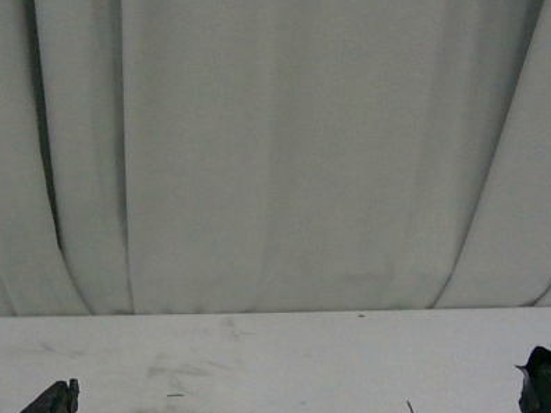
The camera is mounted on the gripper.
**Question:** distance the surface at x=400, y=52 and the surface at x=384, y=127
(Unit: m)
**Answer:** ~0.065 m.

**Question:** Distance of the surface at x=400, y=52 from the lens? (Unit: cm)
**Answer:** ~48.0 cm.

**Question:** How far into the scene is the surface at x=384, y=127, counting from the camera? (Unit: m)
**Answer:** ~0.509 m.

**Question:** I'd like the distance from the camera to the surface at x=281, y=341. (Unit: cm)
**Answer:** ~57.1 cm.

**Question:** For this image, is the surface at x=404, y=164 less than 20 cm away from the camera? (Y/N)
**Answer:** N.

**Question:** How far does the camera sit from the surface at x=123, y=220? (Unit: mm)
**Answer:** ~536 mm.

